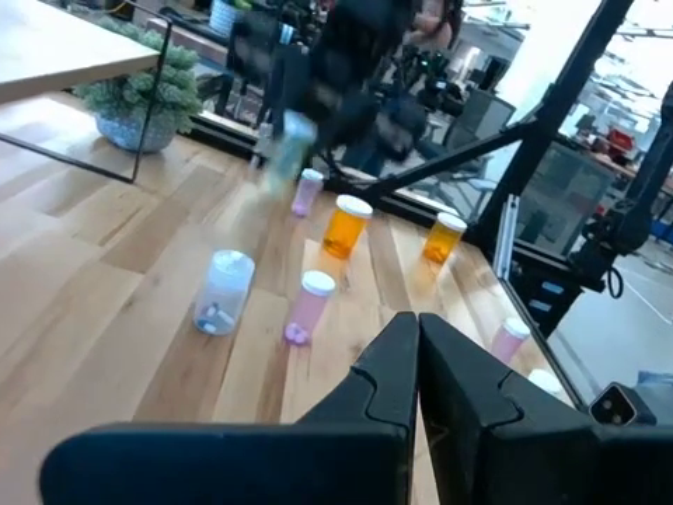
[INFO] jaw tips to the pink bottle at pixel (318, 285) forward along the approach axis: 25 cm
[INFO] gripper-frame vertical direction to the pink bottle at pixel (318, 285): down
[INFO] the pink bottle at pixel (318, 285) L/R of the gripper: left
